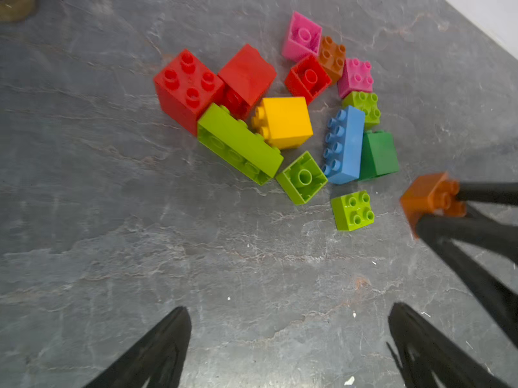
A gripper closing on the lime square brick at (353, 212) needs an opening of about 3.6 cm.
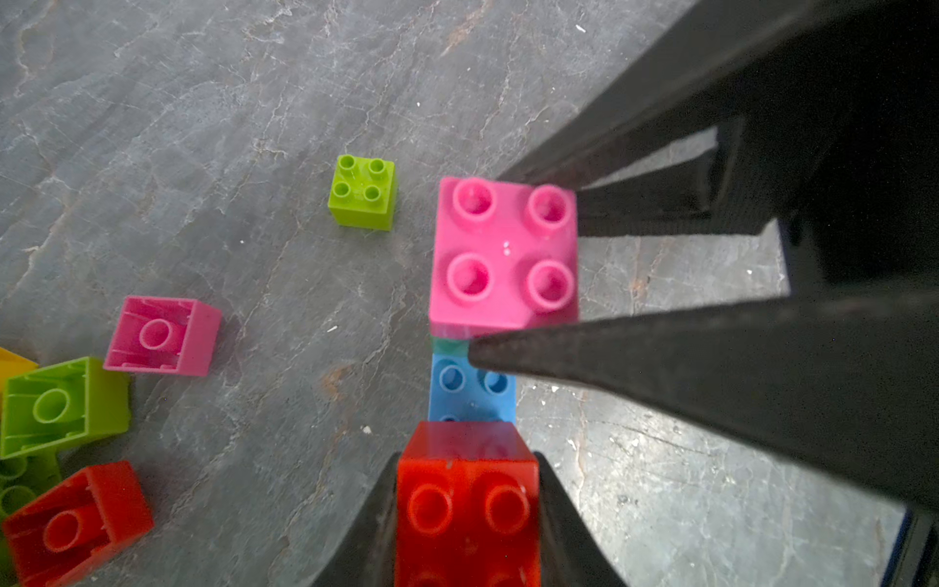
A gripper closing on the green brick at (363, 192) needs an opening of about 3.4 cm.
